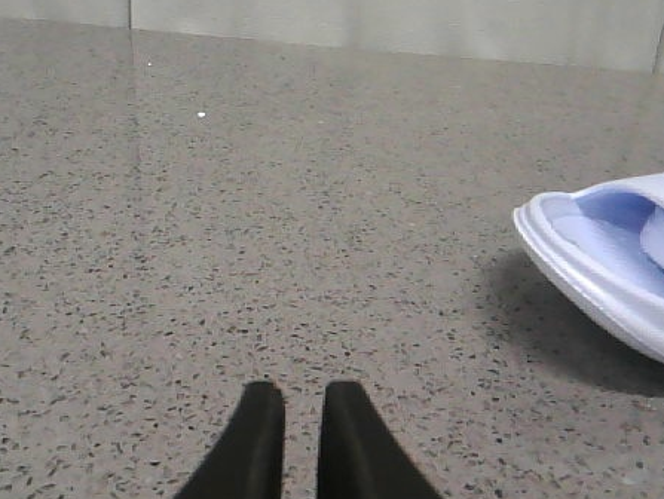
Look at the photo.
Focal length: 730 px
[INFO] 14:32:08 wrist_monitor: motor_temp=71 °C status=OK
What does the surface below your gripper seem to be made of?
It seems to be speckled stone, such as granite or terrazzo.
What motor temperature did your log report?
71 °C
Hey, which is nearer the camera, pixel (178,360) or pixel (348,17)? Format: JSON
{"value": "pixel (178,360)"}
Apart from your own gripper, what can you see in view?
A pale slipper-like item, a speckled surface and a light wall
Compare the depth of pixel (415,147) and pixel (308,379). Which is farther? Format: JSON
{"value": "pixel (415,147)"}
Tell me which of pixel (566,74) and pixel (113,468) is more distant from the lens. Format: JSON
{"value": "pixel (566,74)"}
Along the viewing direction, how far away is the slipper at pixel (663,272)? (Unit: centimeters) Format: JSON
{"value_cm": 25.7}
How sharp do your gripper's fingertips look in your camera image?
They look blurry and out of focus.
